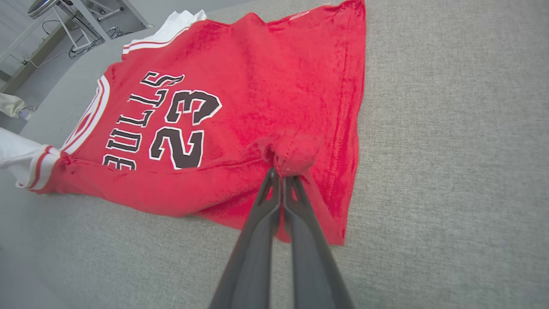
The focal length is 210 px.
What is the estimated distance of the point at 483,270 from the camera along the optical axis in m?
0.114

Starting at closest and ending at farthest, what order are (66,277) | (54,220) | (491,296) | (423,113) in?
(491,296)
(423,113)
(66,277)
(54,220)

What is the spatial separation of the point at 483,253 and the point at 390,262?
0.052 m

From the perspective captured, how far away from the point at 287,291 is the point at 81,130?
0.373 metres

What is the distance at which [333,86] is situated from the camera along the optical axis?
19.5cm

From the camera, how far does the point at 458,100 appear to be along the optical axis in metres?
0.157

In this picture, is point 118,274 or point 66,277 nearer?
point 118,274

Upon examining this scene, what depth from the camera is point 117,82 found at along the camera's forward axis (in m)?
0.335

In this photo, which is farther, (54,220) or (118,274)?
(54,220)

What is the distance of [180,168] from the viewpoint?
0.213 m

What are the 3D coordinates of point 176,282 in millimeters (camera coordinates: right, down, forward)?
(-84, 112, 178)

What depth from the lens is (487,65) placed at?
16.2 cm

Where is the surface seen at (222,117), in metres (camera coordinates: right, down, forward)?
(-0.054, -0.037, 0.220)

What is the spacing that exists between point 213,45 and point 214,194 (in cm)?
22.5

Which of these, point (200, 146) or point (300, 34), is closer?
point (200, 146)

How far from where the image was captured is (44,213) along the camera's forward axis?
0.291 metres

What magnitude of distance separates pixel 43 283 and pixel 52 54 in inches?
124.36

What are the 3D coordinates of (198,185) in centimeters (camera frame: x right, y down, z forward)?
(-5.9, 2.5, 16.4)

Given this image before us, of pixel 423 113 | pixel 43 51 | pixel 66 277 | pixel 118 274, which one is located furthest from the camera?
pixel 43 51

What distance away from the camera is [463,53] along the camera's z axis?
0.568 feet

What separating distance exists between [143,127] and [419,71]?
30.2cm

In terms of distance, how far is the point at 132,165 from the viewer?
23.9 centimetres

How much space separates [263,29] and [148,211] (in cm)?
24.1
